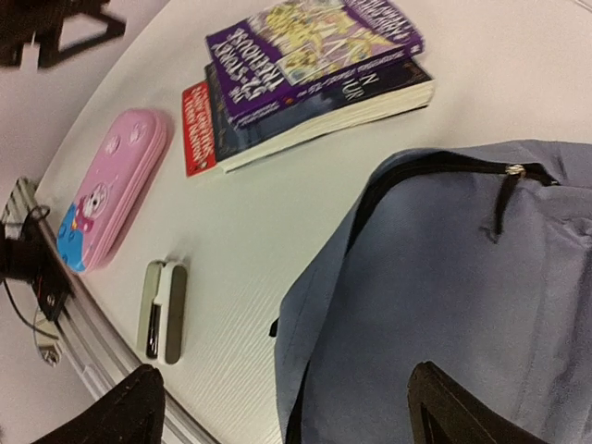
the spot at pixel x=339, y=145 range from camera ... 30 cm
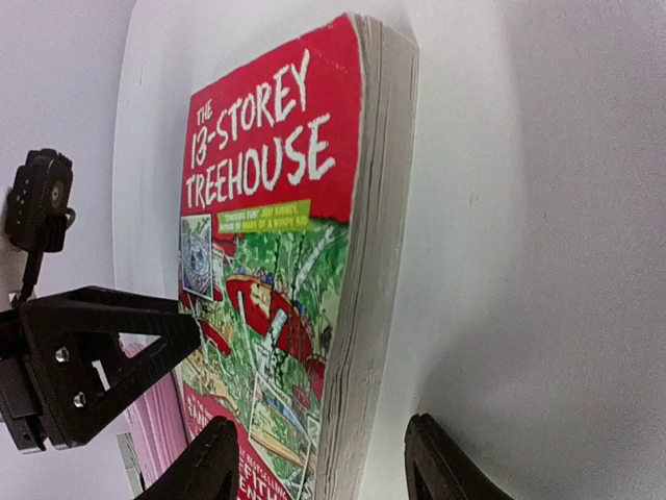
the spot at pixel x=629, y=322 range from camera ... 5 cm
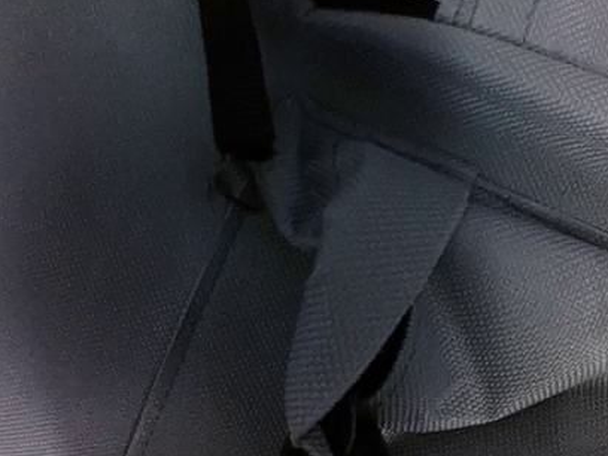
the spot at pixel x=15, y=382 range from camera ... 12 cm
